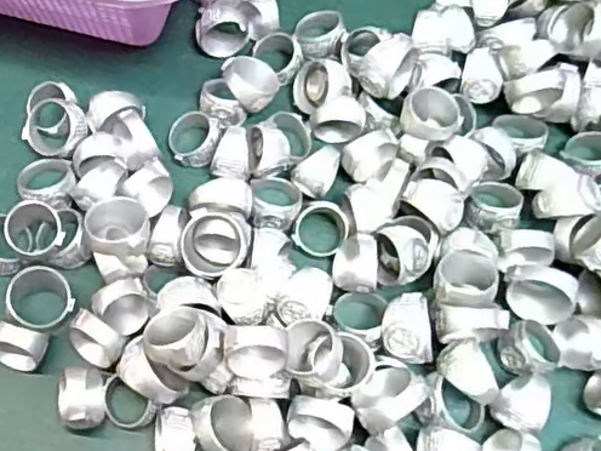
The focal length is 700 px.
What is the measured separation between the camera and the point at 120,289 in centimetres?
28.1

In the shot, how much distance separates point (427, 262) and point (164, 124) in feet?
0.456

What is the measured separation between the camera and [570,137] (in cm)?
36.7

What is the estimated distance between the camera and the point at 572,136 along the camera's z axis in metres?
0.366

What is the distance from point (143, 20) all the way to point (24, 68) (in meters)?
0.071

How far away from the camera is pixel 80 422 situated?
0.848ft

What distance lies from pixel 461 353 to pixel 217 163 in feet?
0.428

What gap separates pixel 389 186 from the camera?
0.319 meters

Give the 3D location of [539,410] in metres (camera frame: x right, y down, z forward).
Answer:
(0.091, 0.073, 0.293)

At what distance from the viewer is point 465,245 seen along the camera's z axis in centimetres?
31.4

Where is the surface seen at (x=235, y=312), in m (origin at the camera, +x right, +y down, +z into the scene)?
(-0.028, 0.035, 0.286)

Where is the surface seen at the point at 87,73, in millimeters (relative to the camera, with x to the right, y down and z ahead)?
(-110, -78, 348)

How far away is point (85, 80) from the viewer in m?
0.344

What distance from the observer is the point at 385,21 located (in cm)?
38.4

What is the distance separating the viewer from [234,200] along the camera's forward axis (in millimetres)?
309
